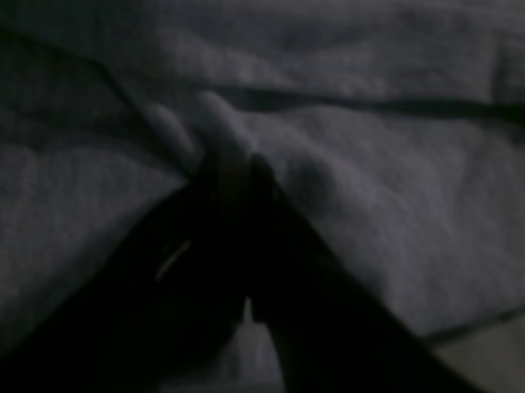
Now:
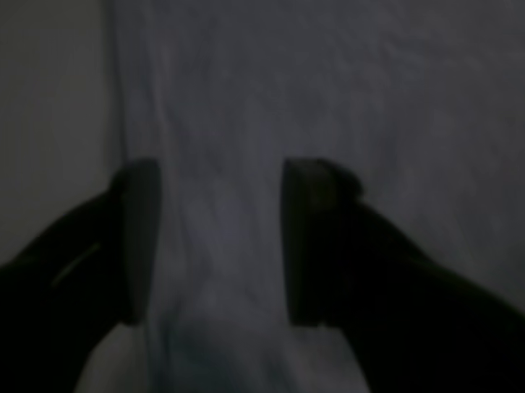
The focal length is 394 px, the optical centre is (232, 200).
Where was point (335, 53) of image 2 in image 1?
out of view
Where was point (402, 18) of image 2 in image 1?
out of view
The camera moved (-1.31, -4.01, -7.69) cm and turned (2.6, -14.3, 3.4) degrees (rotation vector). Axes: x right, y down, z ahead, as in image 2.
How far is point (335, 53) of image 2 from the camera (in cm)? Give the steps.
Match in image 1: out of view, so can't triangulate
Depth ≈ 20.9 cm
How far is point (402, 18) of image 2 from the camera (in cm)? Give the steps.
Match in image 1: out of view, so can't triangulate
Depth ≈ 21.4 cm
